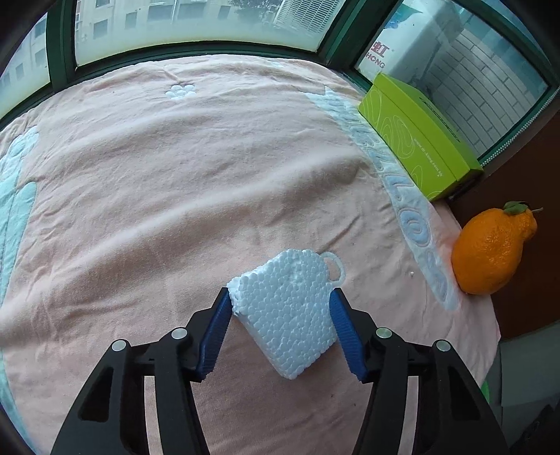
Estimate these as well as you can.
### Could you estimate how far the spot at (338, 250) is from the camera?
17.0 cm

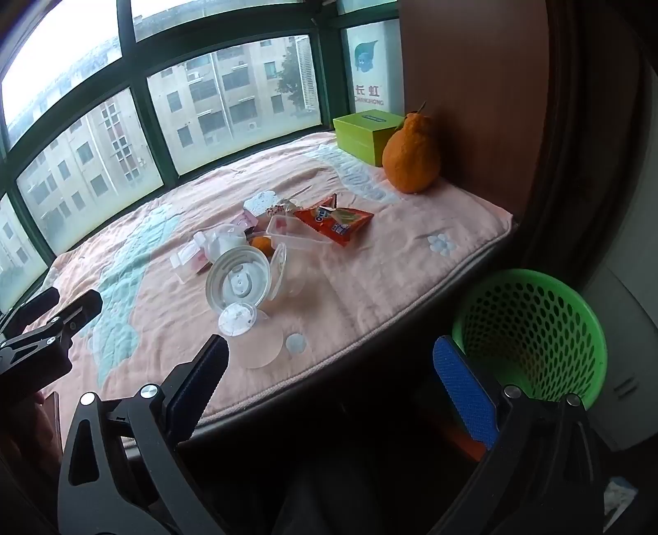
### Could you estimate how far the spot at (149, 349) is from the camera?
26.5 cm

